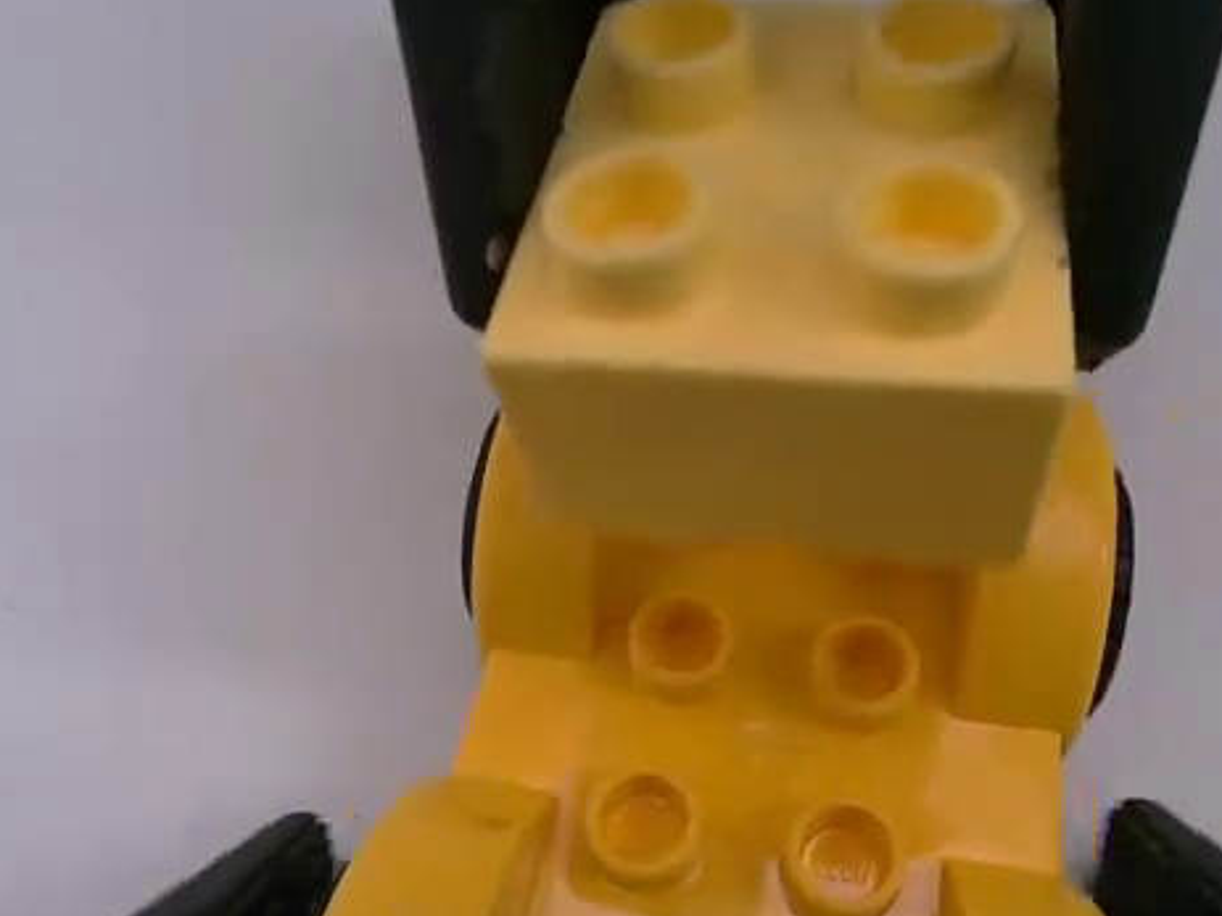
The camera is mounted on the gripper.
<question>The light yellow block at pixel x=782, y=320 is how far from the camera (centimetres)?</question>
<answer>Around 5.6 centimetres.</answer>
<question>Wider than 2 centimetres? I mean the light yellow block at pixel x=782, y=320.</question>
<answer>Yes</answer>
